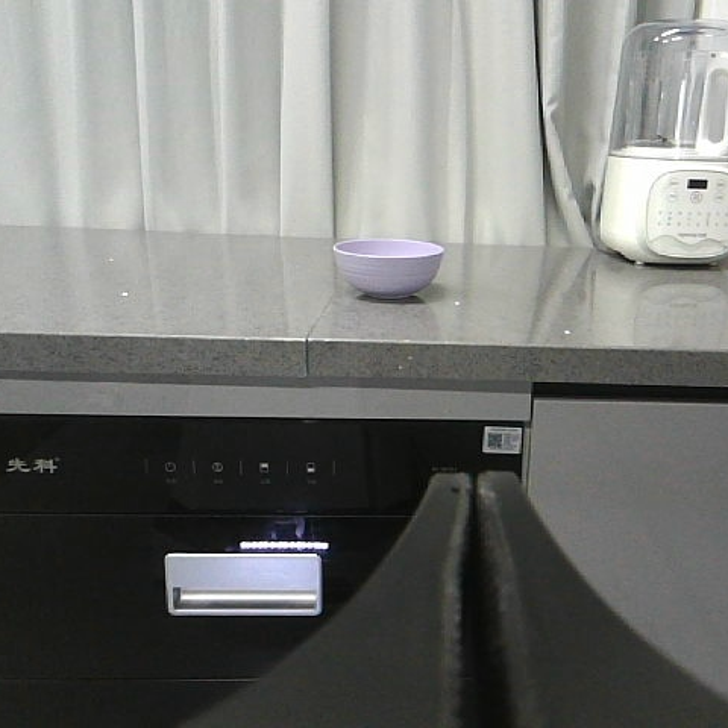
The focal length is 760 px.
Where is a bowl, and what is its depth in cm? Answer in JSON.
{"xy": [381, 266], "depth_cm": 85.8}
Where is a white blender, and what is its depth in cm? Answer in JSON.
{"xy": [671, 205], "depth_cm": 114.0}
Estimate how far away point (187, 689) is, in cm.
86.1
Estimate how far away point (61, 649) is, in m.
0.837
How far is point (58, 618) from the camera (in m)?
0.825
